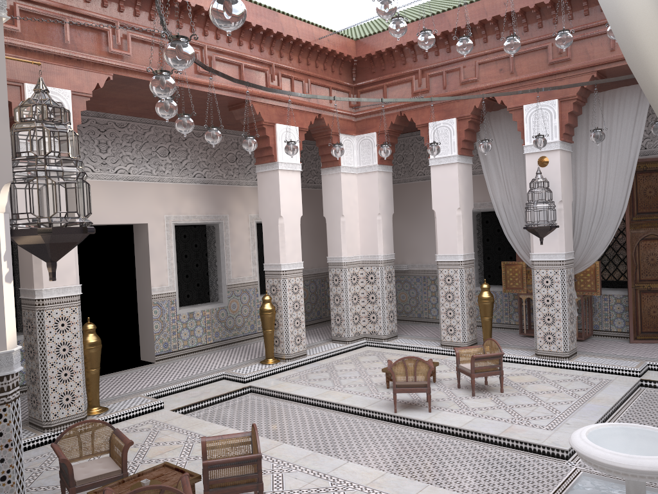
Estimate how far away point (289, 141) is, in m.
3.134
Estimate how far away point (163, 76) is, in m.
2.003
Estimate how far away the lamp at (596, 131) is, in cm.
327.3
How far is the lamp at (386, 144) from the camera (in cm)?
345.9
